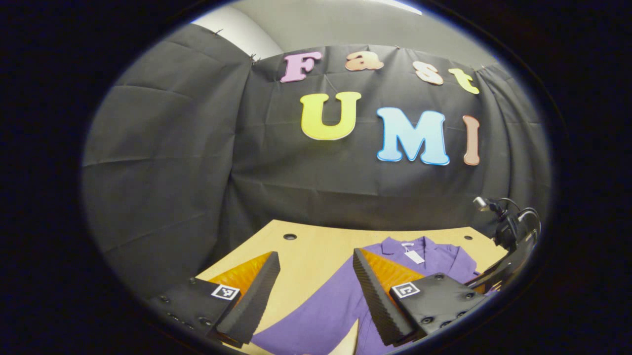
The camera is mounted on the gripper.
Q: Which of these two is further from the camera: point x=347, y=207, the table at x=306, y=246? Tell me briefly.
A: The farther one is point x=347, y=207.
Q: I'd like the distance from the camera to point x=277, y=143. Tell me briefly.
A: Depth: 91.7 cm.
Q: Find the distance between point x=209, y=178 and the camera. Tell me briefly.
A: I'd say 84.2 cm.
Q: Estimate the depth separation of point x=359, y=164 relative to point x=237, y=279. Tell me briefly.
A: The gap is 69.1 cm.
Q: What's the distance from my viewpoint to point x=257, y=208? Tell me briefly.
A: Depth: 97.4 cm.
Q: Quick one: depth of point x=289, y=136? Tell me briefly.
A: The depth is 89.3 cm.
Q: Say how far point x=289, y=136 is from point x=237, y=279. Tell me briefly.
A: I'd say 89.9 cm.
